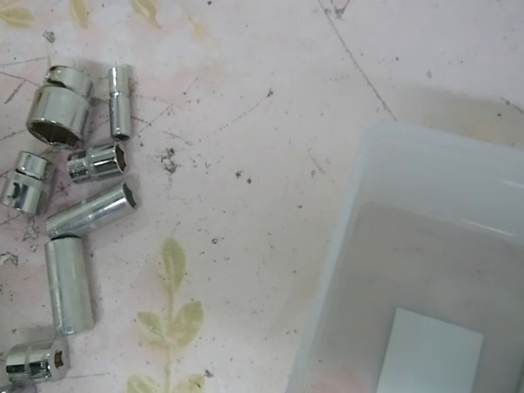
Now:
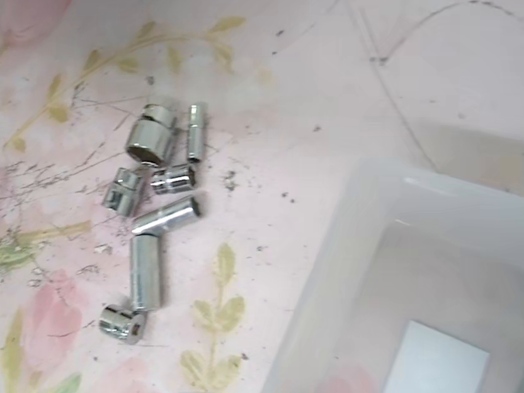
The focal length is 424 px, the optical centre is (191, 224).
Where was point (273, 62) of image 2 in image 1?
[209, 13]
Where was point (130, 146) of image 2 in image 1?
[34, 122]
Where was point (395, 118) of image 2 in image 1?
[359, 78]
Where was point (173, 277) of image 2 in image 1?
[106, 286]
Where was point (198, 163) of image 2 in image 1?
[126, 140]
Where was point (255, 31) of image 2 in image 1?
out of view
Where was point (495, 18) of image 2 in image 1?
out of view
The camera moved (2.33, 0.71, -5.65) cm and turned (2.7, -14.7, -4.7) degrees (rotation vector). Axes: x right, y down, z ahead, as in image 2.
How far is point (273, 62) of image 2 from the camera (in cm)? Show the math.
In image 1: (209, 13)
Lens distortion: small, but non-square pixels can throw off triangulation
Depth ≈ 28.7 cm
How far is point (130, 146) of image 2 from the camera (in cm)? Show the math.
In image 1: (34, 122)
Lens distortion: small, but non-square pixels can throw off triangulation
Depth ≈ 29.1 cm
